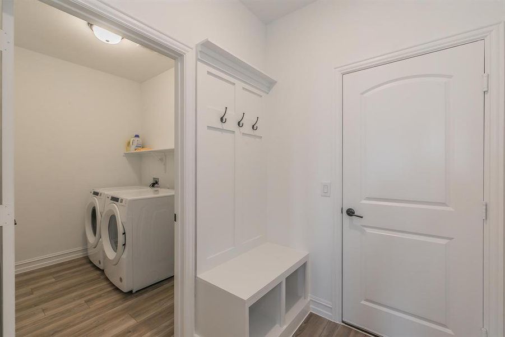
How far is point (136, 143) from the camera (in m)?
3.381
